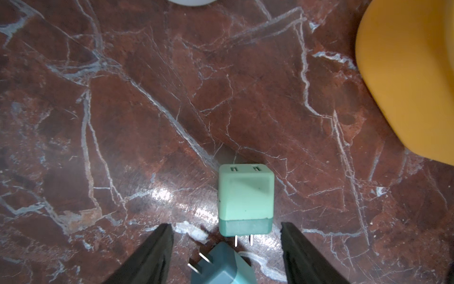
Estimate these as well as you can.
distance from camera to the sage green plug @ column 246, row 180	0.11 m
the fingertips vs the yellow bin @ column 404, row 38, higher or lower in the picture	lower
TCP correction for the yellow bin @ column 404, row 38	0.10 m to the right, 0.10 m up
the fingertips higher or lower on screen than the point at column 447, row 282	higher
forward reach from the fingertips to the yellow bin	0.04 m
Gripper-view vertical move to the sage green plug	up
